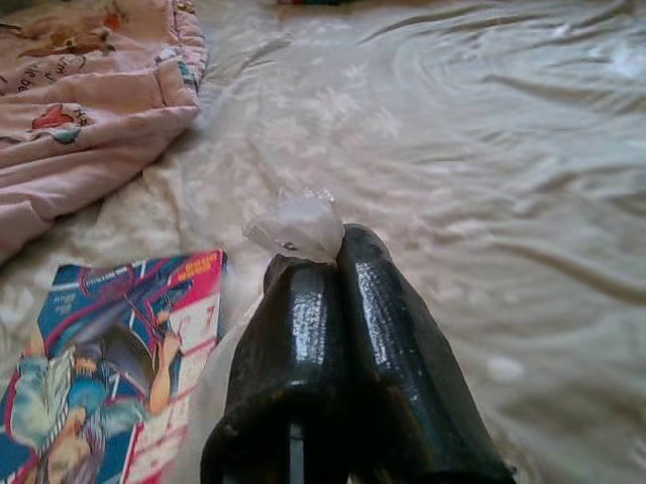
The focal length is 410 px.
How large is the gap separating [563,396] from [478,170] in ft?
0.811

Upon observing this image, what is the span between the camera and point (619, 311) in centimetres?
29.1

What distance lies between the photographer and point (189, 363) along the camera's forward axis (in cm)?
28.5

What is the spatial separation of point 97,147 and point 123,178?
0.046 metres

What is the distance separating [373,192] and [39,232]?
1.122ft

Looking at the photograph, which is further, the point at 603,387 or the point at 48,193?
the point at 48,193

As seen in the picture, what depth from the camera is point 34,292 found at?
36.5 cm

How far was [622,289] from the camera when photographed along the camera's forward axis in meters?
0.303

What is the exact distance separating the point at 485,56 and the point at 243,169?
0.429 m

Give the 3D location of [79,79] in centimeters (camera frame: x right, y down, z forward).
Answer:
(-38.2, -25.7, 63.3)

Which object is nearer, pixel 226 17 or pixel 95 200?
pixel 95 200

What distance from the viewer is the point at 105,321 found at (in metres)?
0.322

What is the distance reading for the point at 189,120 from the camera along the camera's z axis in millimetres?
534

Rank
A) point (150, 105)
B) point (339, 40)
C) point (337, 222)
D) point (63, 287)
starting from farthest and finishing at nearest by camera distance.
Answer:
point (339, 40), point (150, 105), point (63, 287), point (337, 222)

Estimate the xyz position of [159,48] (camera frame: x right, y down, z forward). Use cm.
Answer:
(-30.3, -36.2, 75.2)

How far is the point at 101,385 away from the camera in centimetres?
28.1

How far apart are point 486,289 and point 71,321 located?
0.330 metres

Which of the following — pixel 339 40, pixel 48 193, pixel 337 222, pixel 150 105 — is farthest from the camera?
pixel 339 40

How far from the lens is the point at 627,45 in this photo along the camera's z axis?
1.951 feet

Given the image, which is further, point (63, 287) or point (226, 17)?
point (226, 17)

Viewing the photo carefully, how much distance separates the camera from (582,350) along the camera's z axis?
0.894 feet

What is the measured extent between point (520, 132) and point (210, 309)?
0.397m

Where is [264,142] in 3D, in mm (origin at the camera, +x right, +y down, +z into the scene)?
(-73, -128, 521)
